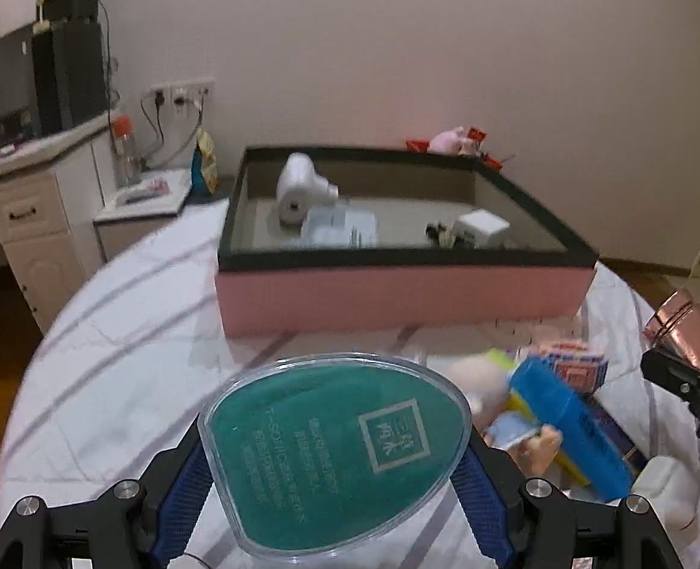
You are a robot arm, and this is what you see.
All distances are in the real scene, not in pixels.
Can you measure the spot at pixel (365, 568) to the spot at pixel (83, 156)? The 3D distance between the spot at pixel (365, 568) and the spot at pixel (83, 156) comes to 120.7 centimeters.
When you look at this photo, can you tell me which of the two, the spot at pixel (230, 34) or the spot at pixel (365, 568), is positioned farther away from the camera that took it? Of the spot at pixel (230, 34) and the spot at pixel (365, 568), the one farther from the camera is the spot at pixel (230, 34).
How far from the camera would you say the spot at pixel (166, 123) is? The estimated depth of the spot at pixel (166, 123) from the camera is 115.1 centimeters.
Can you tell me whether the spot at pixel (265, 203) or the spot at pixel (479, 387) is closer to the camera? In the depth comparison of the spot at pixel (265, 203) and the spot at pixel (479, 387), the closer one is the spot at pixel (479, 387).
